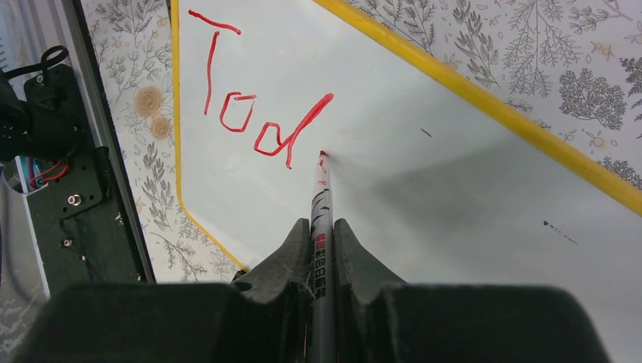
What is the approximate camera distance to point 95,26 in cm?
43.9

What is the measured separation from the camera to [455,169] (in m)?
0.157

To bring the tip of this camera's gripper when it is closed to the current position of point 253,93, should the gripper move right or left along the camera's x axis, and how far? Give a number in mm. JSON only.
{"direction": "left", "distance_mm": 44}

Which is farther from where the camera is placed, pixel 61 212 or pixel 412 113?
pixel 61 212

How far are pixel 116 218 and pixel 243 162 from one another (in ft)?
0.838

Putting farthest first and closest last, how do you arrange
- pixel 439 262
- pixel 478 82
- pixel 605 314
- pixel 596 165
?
pixel 478 82 → pixel 439 262 → pixel 605 314 → pixel 596 165

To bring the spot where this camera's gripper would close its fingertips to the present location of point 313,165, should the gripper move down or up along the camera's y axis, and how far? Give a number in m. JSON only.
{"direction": "up", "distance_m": 0.031}

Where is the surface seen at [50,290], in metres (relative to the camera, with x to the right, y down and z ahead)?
(-0.342, 0.132, 0.404)

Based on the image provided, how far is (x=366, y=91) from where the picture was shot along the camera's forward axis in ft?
0.534

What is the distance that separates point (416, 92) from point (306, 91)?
63 mm

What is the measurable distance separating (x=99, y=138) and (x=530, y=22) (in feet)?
1.737

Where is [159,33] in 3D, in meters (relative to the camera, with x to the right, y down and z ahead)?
(-0.214, -0.197, 0.421)

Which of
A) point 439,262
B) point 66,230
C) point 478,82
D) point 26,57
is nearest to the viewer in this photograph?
point 439,262

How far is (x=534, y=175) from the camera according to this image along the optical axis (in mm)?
138

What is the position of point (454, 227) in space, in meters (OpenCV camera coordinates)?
(0.070, 0.022, 0.175)

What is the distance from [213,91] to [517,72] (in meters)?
0.311

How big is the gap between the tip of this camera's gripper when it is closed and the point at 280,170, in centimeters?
9.0

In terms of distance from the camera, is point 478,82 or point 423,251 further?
point 478,82

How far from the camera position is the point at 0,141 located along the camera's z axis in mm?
325

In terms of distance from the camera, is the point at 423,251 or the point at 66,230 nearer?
the point at 423,251

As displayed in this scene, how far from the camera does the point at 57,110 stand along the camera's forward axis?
42.2cm

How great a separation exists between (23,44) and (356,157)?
546 millimetres

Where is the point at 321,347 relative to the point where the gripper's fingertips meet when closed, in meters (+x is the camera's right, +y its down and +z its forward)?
(0.000, 0.026, -0.061)

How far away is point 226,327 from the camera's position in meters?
0.036

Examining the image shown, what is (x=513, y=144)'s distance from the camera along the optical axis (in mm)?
137

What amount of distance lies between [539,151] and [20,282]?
0.571m

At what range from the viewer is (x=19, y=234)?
0.422 metres
